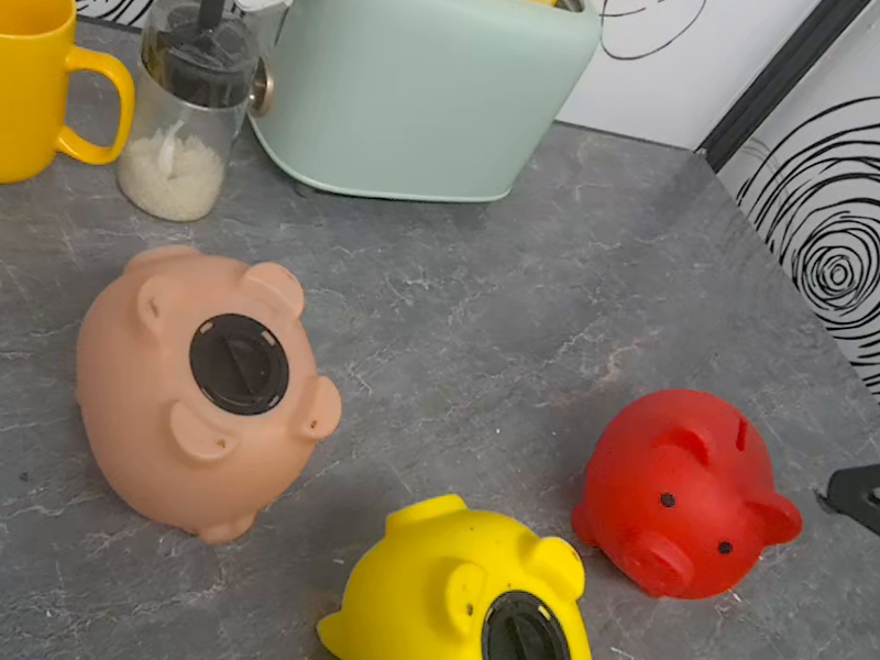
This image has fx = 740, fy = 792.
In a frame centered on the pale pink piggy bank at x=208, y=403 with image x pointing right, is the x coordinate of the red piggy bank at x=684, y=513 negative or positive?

Positive.

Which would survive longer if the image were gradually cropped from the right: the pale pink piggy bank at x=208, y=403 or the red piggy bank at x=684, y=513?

The pale pink piggy bank.

